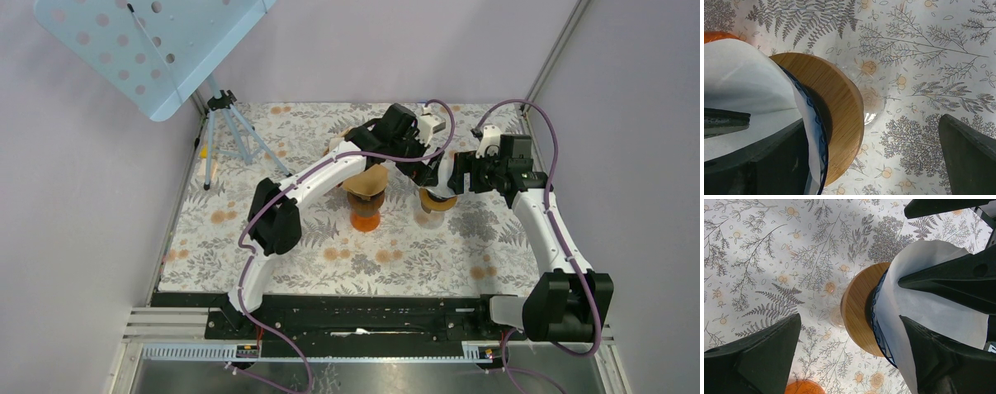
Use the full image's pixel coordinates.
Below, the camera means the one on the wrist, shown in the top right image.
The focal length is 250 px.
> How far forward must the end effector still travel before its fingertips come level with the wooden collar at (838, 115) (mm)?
11 millimeters.
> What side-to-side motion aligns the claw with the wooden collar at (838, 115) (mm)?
27 millimeters left.
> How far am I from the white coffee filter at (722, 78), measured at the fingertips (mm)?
85 millimeters.
